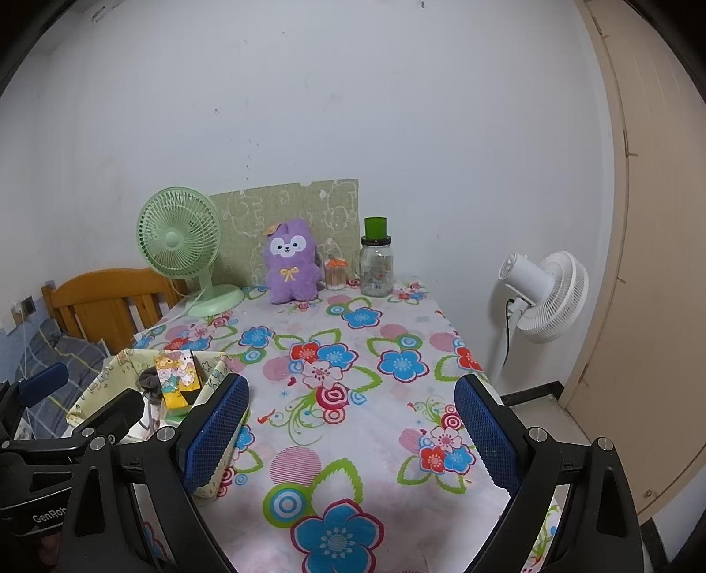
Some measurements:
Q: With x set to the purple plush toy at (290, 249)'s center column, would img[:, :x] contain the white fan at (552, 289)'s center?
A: no
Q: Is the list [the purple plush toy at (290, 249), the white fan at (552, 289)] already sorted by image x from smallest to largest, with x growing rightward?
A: yes
